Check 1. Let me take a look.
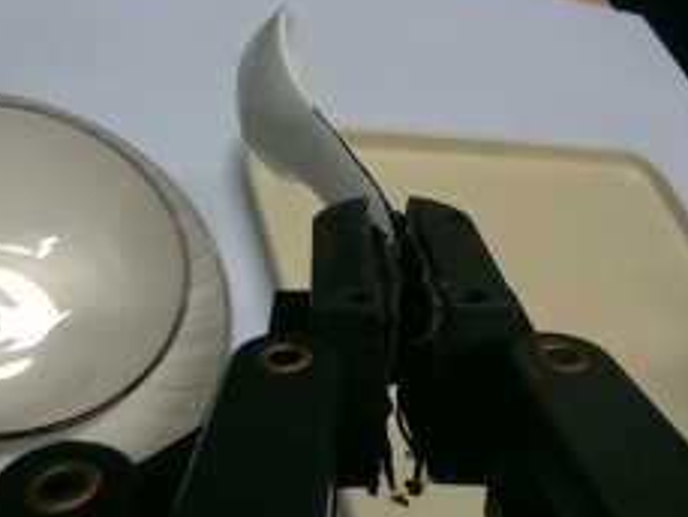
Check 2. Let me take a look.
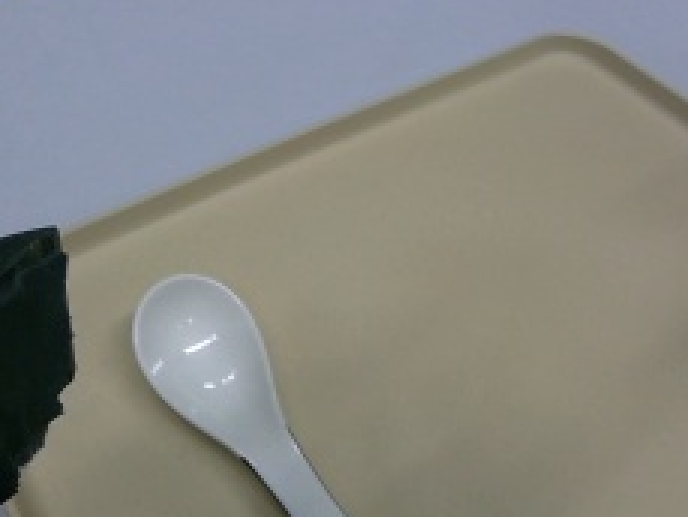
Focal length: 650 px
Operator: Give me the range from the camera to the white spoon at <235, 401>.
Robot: 23.0 centimeters
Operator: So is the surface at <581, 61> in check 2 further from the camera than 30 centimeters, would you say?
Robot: yes
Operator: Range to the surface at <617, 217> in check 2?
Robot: 31.9 centimeters
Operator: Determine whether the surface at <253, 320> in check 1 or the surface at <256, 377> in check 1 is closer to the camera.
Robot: the surface at <256, 377> in check 1
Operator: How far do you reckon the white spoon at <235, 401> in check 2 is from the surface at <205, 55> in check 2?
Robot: 21.5 centimeters
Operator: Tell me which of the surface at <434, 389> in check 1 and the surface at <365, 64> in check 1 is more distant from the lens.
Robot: the surface at <365, 64> in check 1
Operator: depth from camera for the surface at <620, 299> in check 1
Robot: 44.4 centimeters
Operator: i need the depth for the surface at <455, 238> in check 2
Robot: 29.8 centimeters
